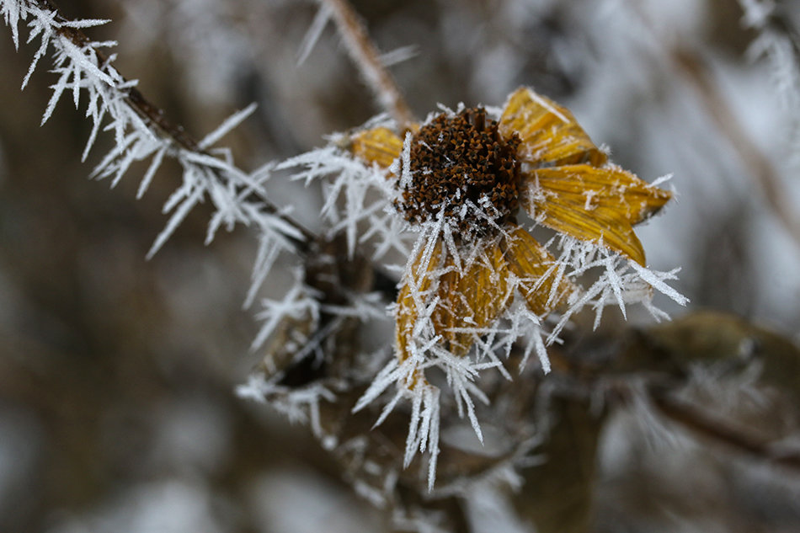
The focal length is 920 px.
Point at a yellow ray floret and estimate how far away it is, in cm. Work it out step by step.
Pixel: (602, 189)
Opposite edges: (528, 177), (666, 202)
Size in pixels = sqrt((666 - 528)**2 + (202 - 177)**2) = 140 px
Real size ~ 1.4 cm
Depth = focal length * real size / size in pixels = 920 * 1.4 / 140 = 9.2 cm
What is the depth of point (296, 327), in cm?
11.5
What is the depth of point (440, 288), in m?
0.096
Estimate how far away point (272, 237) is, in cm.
10.9
